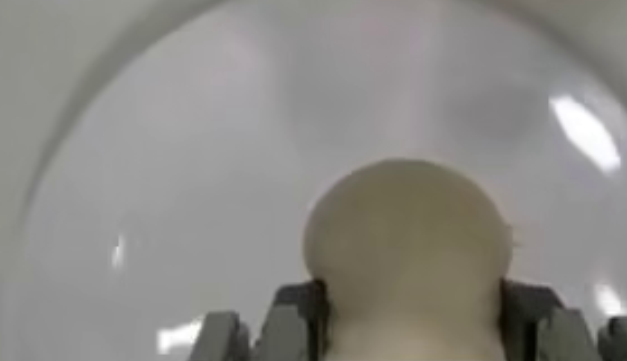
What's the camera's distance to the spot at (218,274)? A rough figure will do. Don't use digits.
Thirty-six centimetres.
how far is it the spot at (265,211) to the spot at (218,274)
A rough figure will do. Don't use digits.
Four centimetres.
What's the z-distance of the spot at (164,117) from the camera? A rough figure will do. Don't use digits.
Thirty-four centimetres.
